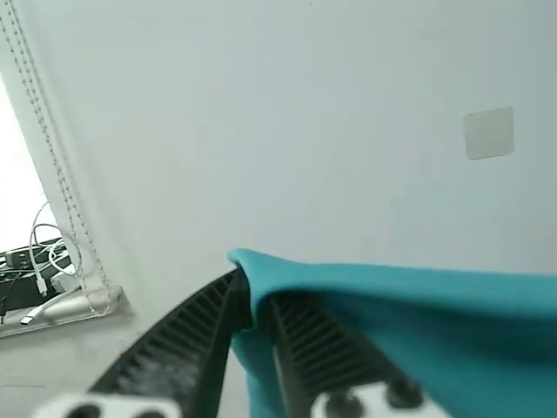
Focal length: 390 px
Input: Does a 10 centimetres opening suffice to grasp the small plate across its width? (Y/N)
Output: Y
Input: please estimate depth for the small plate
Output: About 52.7 centimetres
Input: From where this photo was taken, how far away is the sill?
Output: About 60.9 centimetres
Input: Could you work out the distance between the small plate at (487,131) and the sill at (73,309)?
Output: About 65.4 centimetres
